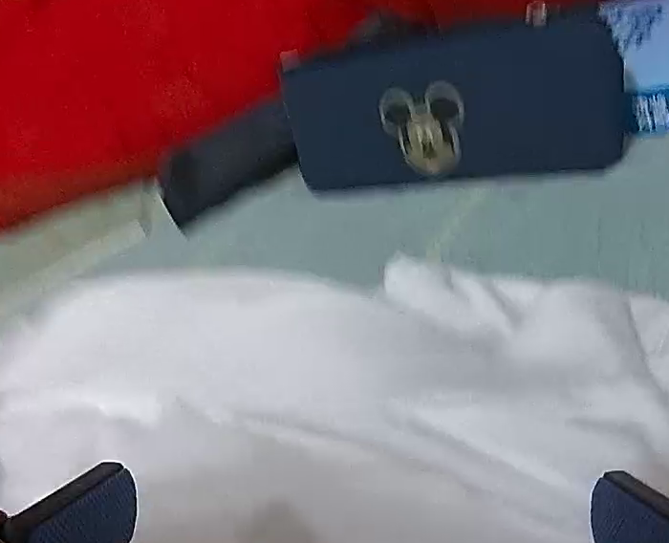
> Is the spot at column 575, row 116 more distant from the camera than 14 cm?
Yes.
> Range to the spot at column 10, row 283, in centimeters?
About 53.7 cm from the camera.
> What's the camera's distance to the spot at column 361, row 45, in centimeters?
Somewhere near 37.6 cm.
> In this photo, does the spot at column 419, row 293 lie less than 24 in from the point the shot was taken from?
Yes.
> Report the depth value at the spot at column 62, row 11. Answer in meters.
Close to 0.740 m.
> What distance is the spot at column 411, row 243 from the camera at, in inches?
I'd say 12.9 in.
